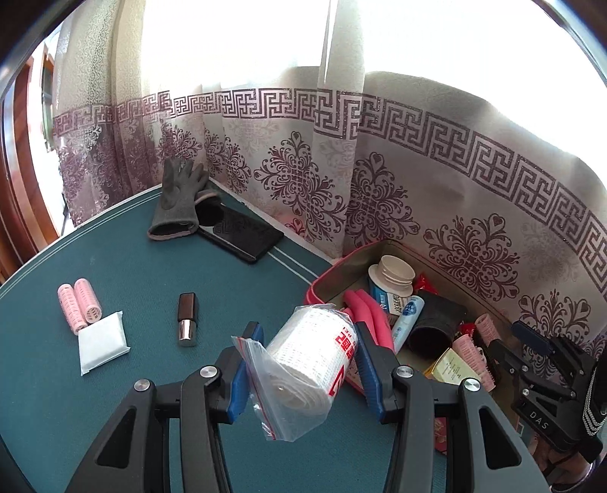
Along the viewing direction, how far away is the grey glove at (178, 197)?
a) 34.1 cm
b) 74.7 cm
a
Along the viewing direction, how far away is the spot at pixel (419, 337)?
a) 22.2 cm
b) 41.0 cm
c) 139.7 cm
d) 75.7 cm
a
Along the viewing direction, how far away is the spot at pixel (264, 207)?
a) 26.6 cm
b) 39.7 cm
b
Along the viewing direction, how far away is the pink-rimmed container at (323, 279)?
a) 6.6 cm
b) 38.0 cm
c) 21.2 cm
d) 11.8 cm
c
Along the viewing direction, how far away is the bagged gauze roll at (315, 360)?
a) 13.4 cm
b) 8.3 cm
b
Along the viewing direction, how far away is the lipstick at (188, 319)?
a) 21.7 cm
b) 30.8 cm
a
